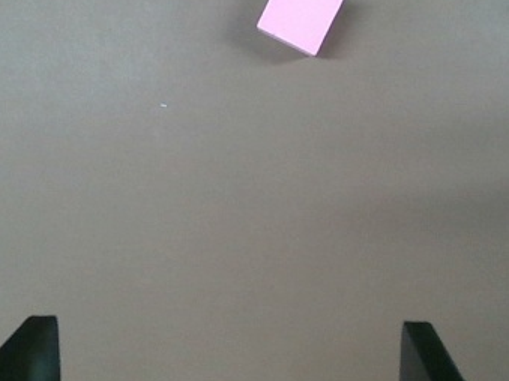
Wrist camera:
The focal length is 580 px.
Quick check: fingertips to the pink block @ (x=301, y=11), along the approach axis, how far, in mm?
378mm ahead.
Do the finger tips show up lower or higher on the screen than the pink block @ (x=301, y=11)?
The finger tips are lower in the photo.
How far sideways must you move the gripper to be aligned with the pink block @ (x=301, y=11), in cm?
Maybe 4.0cm right.
